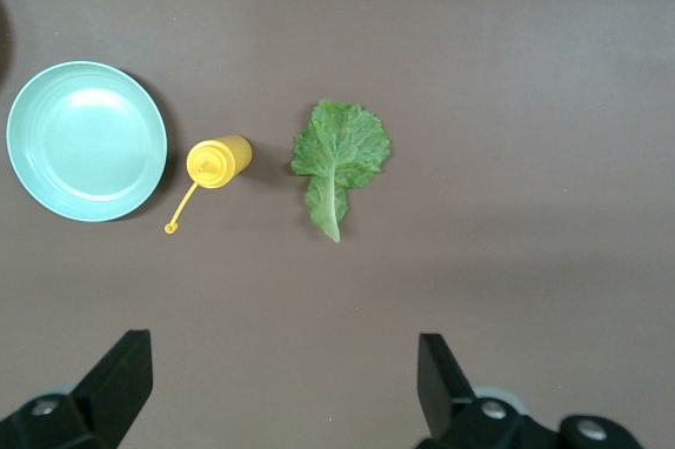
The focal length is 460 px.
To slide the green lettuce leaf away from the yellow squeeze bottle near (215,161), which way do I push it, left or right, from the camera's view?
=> Right.
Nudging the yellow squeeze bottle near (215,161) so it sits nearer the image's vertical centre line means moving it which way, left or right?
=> Right.
